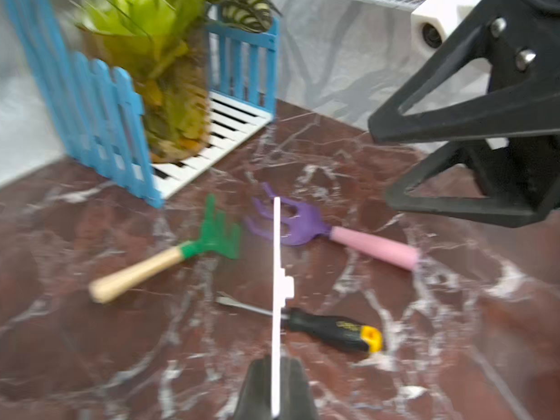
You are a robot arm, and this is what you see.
Question: what depth is the surface at (238, 191) at
No need to be exact.
Answer: 44 centimeters

Question: hey which is further back, the surface at (553, 9) or the surface at (448, 321)
Answer: the surface at (448, 321)

Question: Which sits further from the lens, the surface at (371, 84) or the surface at (252, 267)?
Answer: the surface at (371, 84)

Question: Tell me the distance between the camera and the surface at (403, 303). No need to be exact.
Answer: 34 centimeters

Question: Tell me the distance between the camera and the surface at (229, 64). No need to be exact.
Answer: 58 centimeters

Question: Tell me how far it is between the surface at (238, 191) and the surface at (448, 321). No need to be exact.
Answer: 30 centimeters

Question: What's the length of the vector from the surface at (229, 64) to the surface at (371, 84)? No need to be exact.
Answer: 29 centimeters

